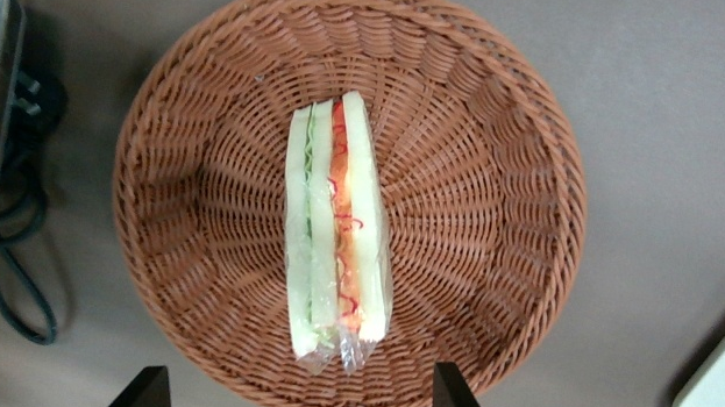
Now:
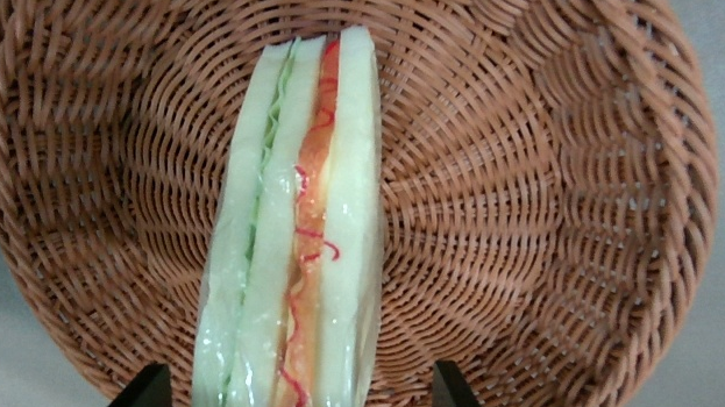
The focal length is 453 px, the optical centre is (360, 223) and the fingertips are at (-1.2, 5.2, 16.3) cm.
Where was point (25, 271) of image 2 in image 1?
[146, 282]
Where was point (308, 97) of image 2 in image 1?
[328, 137]
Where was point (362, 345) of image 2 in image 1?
[384, 279]
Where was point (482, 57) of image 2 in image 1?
[431, 98]
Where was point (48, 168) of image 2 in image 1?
[155, 209]
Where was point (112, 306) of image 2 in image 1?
[200, 304]
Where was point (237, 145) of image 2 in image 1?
[289, 173]
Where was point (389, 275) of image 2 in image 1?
[394, 251]
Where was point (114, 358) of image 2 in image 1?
[207, 342]
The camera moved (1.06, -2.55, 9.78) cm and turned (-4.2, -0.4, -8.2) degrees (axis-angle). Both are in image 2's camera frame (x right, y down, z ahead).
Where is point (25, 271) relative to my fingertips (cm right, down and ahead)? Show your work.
In image 1: (146, 282)
Lens distortion: small
With the camera's turn undone = (146, 282) rotated by (4.2, 0.4, 8.2) degrees = (147, 218)
Disparity in x = 147 − 25 = 122 px
Pixels from centre = 147 − 360 = -213 px
Depth = (focal length × move right − pixels from centre × move ahead) / disparity = (453 × 1.06 − (-213) × 9.78) / 122 = (480.18 − (-2083.14)) / 122 = 2563.32 / 122 = 21.0 cm
Right of the camera ≈ -15.7 cm
Down from the camera ≈ 2.2 cm
Offset = (right, down, depth) − fingertips = (-15.7, 2.2, 21.0) − (-1.2, 5.2, 16.3) = (-14.5, -3.0, 4.7) cm
If I closed now, would that point be between the fingertips? no
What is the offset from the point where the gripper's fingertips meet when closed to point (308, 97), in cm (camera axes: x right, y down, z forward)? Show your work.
In image 1: (328, 137)
Lens distortion: small
With the camera's turn undone = (328, 137) rotated by (4.2, 0.4, 8.2) degrees = (346, 99)
Disparity in x = 346 − 308 = 38 px
Pixels from centre = 346 − 360 = -14 px
Depth = (focal length × move right − pixels from centre × move ahead) / disparity = (453 × 1.06 − (-14) × 9.78) / 38 = (480.18 − (-136.92)) / 38 = 617.1 / 38 = 16.2 cm
Right of the camera = (x − centre x) × depth / focal length = (308 − 360) × 16.2 / 453 = -1.9 cm
Down from the camera = (y − centre y) × depth / focal length = (97 − 223) × 16.2 / 453 = -4.5 cm
Offset = (right, down, depth) − fingertips = (-1.9, -4.5, 16.2) − (-1.2, 5.2, 16.3) = (-0.7, -9.7, -0.1) cm
If I closed now, would that point be between the fingertips? no
